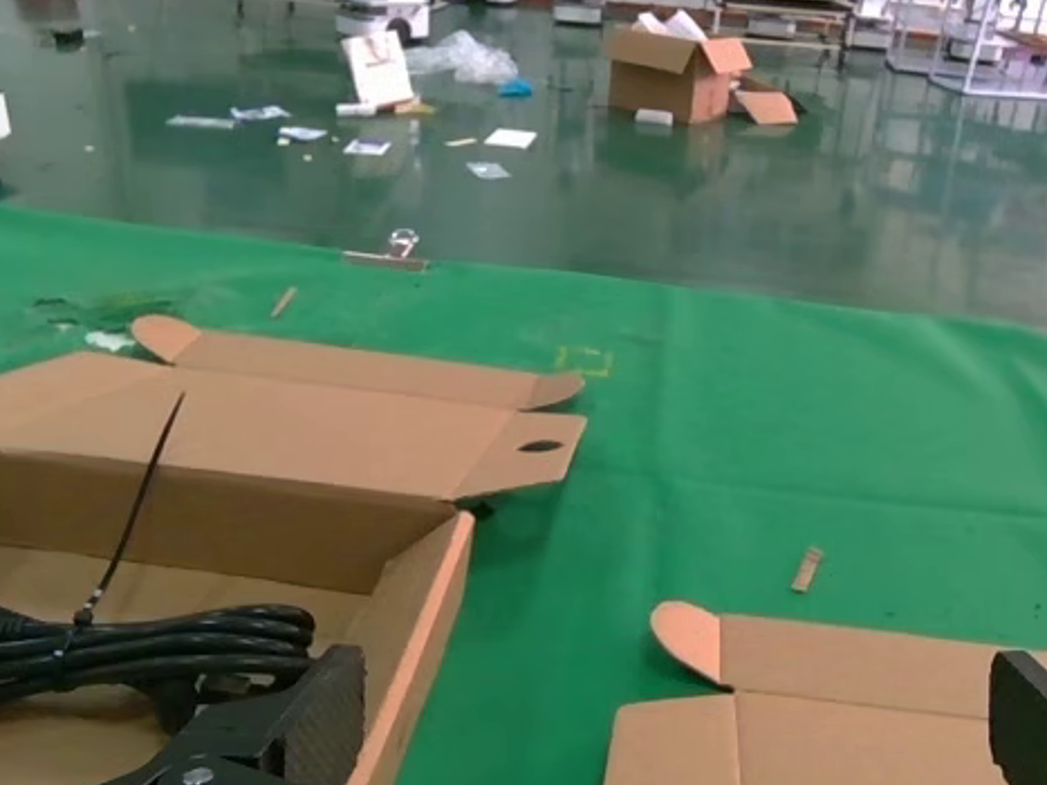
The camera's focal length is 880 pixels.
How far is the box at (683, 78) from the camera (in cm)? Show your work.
Physical size: about 55.1 cm
Endpoints: (610, 72), (728, 83)
Apparent size = sqrt((728 - 610)^2 + (83 - 72)^2) = 119 px
Distance = focal length * physical size / apparent size = 880 * 55.1 / 119 = 407.5 cm
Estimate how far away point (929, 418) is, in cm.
58.5
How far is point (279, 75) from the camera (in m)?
4.24
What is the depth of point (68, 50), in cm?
426.7
